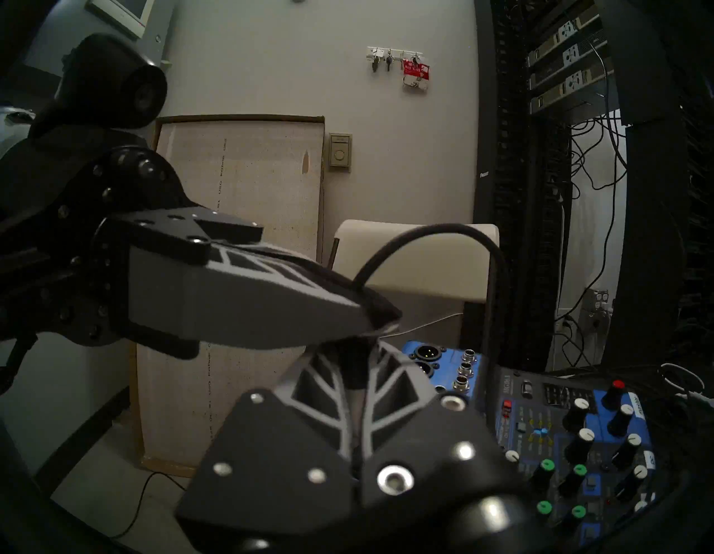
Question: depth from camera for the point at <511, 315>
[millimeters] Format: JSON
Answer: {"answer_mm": 961}

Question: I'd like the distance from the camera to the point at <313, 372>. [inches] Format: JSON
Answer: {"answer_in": 3.4}

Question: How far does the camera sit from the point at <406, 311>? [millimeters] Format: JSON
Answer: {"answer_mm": 1110}

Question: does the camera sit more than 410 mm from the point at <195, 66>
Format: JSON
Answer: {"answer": true}

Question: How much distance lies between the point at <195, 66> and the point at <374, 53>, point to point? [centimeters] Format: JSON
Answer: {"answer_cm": 69.4}

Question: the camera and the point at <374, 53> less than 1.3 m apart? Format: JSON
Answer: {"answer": true}

